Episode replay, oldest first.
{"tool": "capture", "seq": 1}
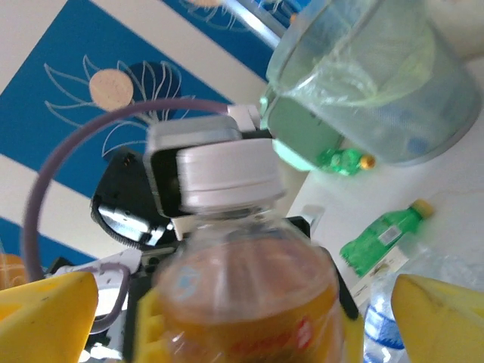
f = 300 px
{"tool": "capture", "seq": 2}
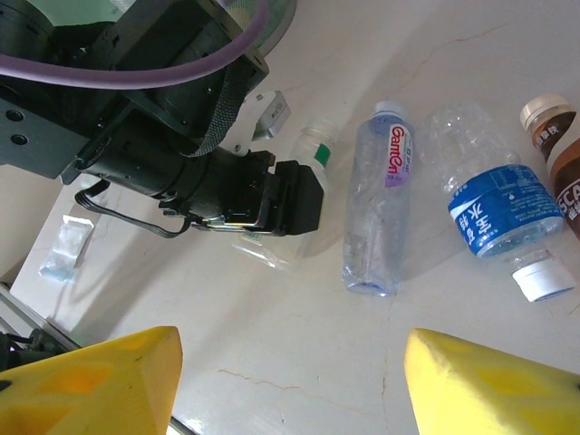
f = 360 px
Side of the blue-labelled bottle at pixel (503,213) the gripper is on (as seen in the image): left
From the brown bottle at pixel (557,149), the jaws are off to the left as seen in the photo.
